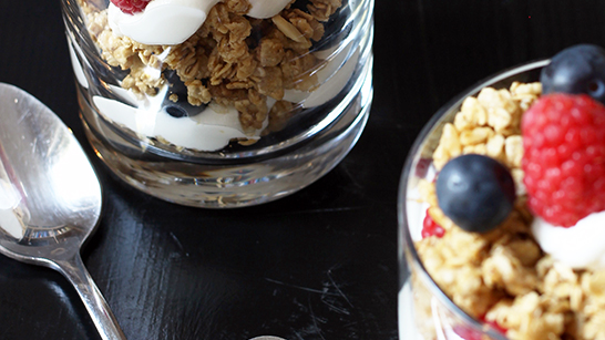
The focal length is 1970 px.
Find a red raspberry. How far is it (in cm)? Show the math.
Position in the image: (575, 157)
Edge pixels: (566, 95), (584, 216)
Apparent size = √((584 − 566)² + (216 − 95)²) = 122 px
Real size ≈ 2.3 cm
Distance = focal length × real size / apparent size = 1970 × 2.3 / 122 = 37.1 cm
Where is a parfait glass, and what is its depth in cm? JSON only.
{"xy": [224, 42], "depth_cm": 44.4}
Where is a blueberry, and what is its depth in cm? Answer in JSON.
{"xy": [585, 74], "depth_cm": 38.4}
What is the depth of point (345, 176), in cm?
49.9
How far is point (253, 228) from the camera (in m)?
0.485
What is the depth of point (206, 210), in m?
0.489
